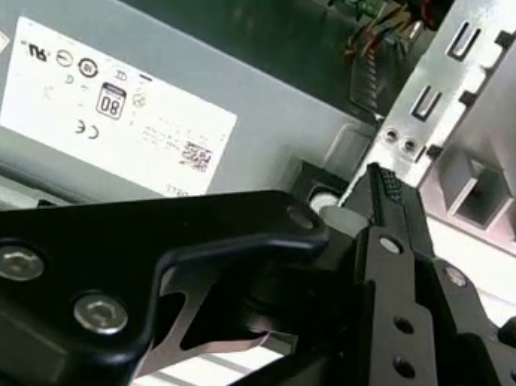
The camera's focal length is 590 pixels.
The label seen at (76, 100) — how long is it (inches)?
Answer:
close to 3.1 in
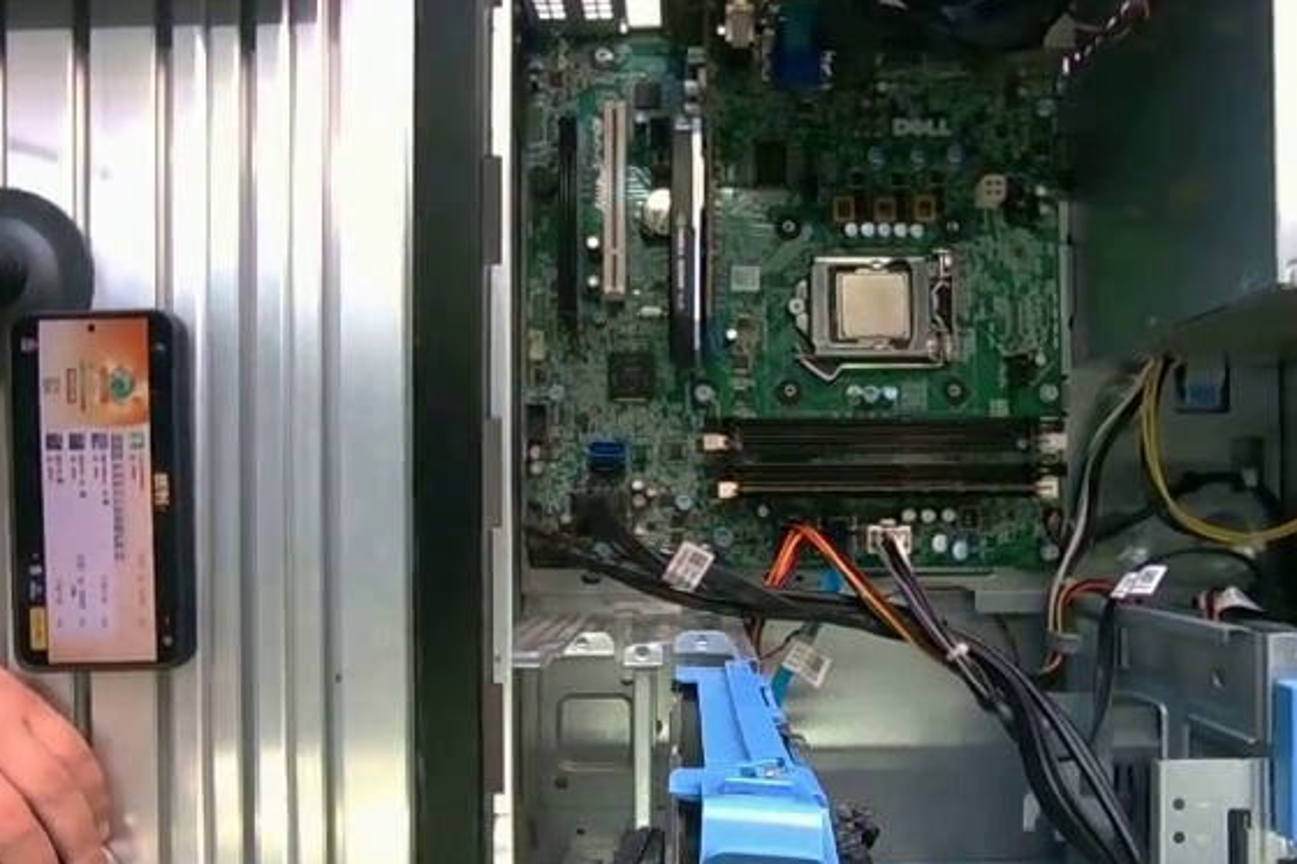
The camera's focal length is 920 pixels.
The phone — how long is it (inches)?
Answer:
close to 6.5 in
